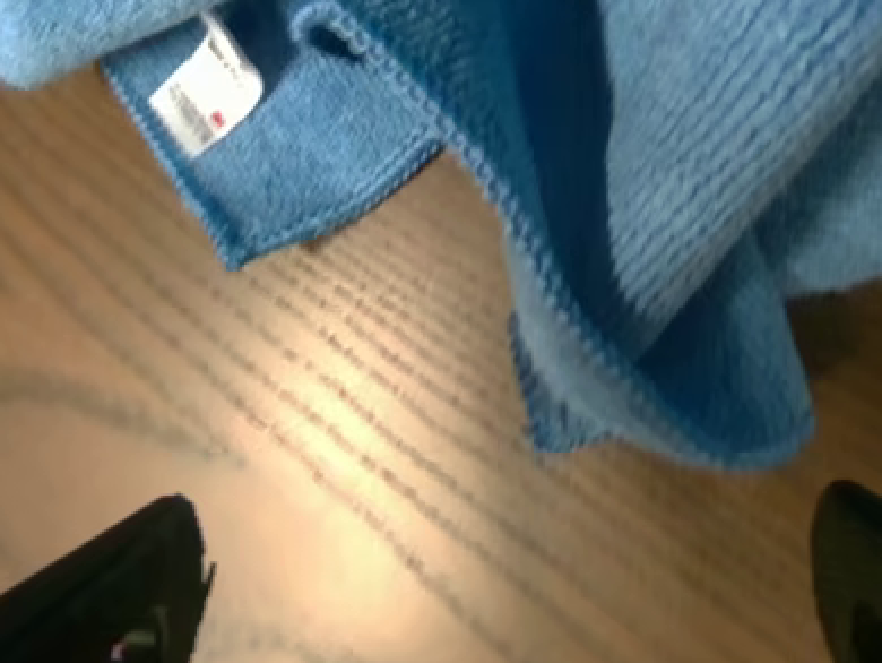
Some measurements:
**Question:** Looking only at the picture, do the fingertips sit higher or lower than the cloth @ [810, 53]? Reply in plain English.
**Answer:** The fingertips are lower in the picture.

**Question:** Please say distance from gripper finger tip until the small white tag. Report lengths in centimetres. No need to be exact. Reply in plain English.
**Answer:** It's 12 centimetres.

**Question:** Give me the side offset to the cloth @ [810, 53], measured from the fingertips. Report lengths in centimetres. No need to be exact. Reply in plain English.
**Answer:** Should be 3 centimetres right.

